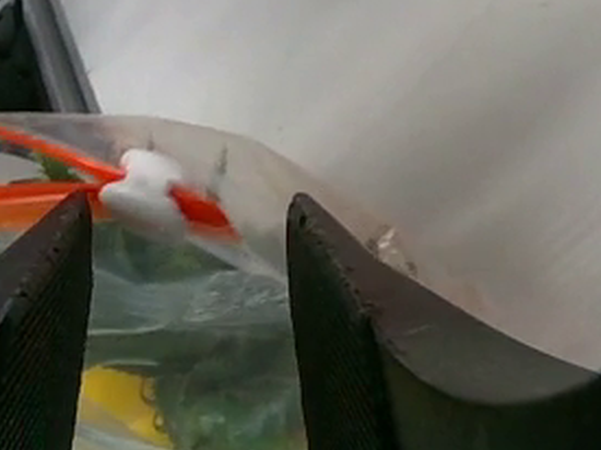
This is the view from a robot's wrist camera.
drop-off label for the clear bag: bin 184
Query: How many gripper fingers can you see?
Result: two
Query: which one closer to camera, the surface at (355, 322) or the surface at (103, 92)? Format: JSON
Result: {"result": "surface at (355, 322)"}
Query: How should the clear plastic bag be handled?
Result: gently, so the thin plastic doesn't tear
Query: Check which of the surface at (208, 42) and the small white slider at (145, 186) is farther from the camera. Format: JSON
Result: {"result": "surface at (208, 42)"}
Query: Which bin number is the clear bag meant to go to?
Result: The clear bag goes to bin 184.
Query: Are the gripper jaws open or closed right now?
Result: open
Query: the depth at the surface at (383, 132)? Report lengths in metres. No need to be exact. Format: JSON
Result: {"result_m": 0.40}
Query: From this vantage point, how far off is the surface at (575, 129)? Report lengths in metres. No need to be exact. Format: JSON
Result: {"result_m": 0.34}
